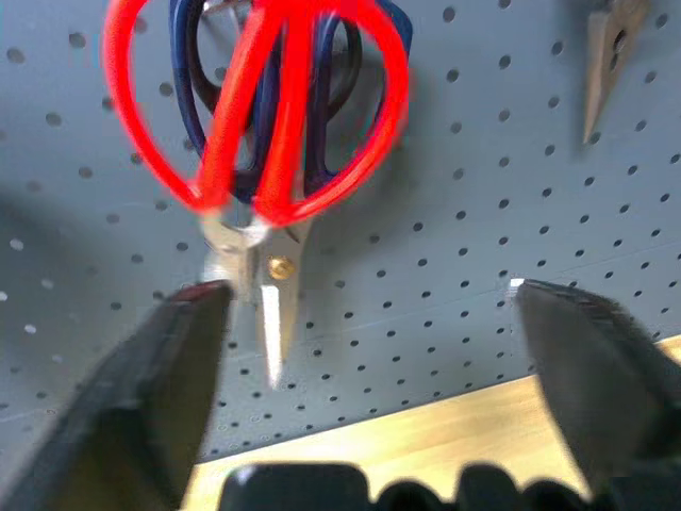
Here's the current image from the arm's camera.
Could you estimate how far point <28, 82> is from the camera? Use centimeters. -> 16.5 cm
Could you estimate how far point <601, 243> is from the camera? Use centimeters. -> 25.2 cm
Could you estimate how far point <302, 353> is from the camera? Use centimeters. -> 27.2 cm
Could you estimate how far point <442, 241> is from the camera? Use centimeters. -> 23.4 cm
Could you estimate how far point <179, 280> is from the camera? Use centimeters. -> 22.6 cm
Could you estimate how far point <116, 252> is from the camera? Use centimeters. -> 21.2 cm
